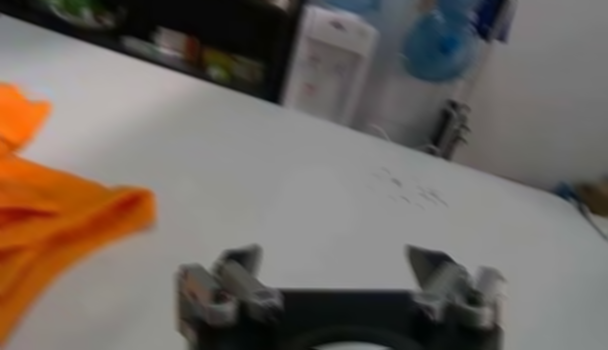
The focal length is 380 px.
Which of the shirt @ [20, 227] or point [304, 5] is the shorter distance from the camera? The shirt @ [20, 227].
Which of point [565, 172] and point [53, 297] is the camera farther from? Point [565, 172].
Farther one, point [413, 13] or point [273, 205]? Point [413, 13].
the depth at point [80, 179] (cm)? ~35.8 cm.
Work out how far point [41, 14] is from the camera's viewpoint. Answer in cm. ~172.8 cm.
